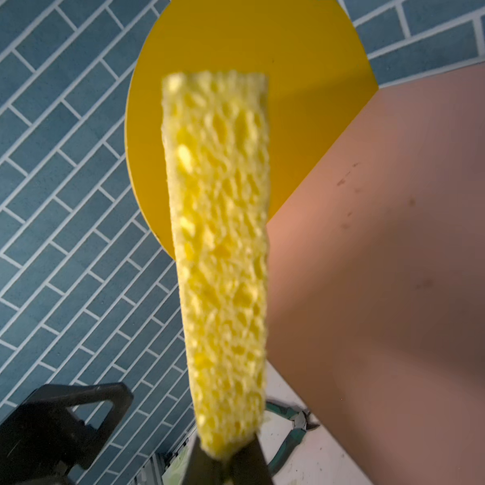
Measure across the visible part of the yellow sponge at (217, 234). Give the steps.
Actual span ≈ 7.7 cm
Edge pixels: (213, 73), (223, 460)
Apparent span = √((223 − 213)² + (460 − 73)²) = 387 px
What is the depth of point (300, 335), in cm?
12.8
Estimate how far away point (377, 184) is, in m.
0.15
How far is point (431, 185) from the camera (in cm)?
13.0
